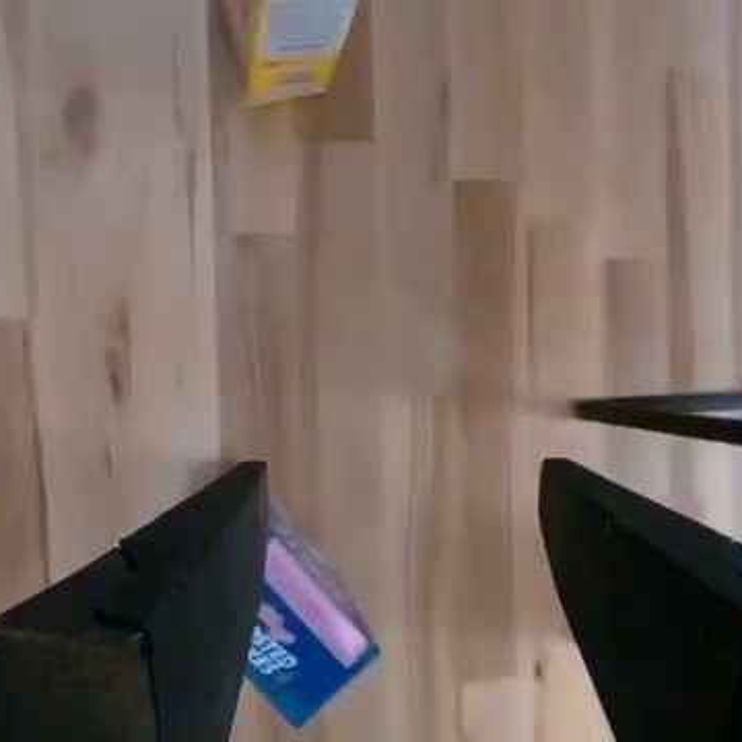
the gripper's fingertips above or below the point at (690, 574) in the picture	Above
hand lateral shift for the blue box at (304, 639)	Left 0.03 m
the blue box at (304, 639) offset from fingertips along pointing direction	0.10 m
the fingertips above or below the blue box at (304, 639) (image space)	Above
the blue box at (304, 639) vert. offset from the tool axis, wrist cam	Down 0.12 m
